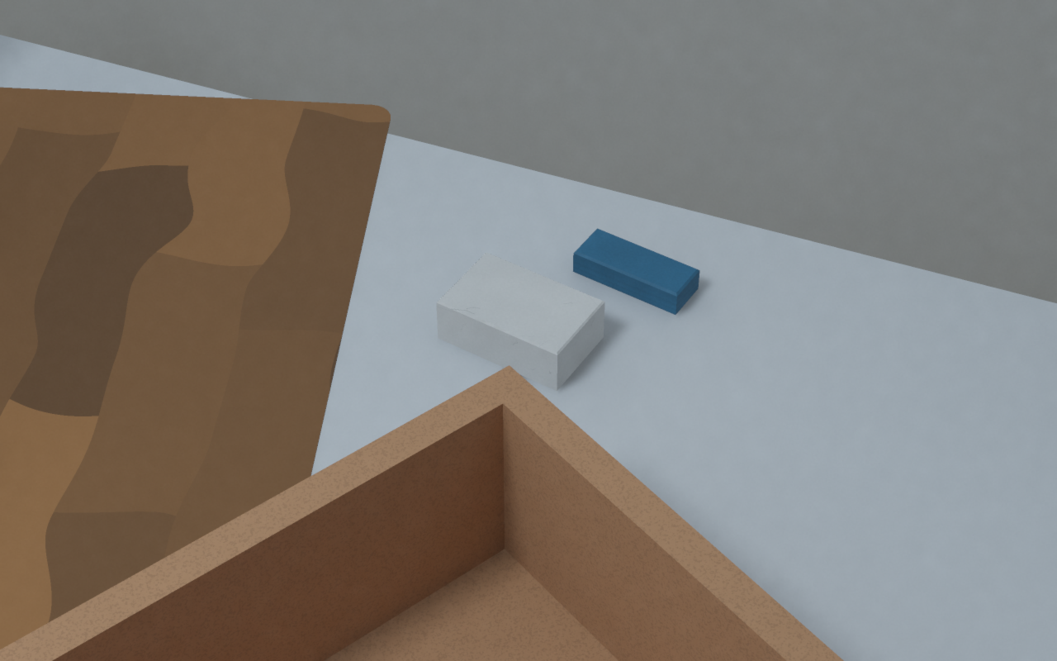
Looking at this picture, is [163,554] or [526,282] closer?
[163,554]

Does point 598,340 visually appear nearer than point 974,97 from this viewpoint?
Yes

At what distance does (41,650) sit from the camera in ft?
1.588

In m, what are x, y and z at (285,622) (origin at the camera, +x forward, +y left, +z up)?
(0.543, 0.076, -0.091)

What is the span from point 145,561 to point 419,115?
20.60 inches

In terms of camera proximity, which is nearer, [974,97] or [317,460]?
[317,460]

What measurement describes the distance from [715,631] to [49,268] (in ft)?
1.129

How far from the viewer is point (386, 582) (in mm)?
567

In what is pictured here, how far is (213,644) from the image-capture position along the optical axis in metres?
0.525

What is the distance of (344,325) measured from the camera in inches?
27.16

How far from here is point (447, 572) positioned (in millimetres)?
588

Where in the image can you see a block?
(636, 271)

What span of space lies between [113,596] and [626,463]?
21.0cm

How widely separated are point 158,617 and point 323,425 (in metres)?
0.159

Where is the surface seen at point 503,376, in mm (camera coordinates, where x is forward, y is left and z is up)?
(563, 8, -15)

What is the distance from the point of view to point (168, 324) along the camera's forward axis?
69.0cm

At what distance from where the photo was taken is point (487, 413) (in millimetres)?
551

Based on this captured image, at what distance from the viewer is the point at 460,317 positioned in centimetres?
66.8
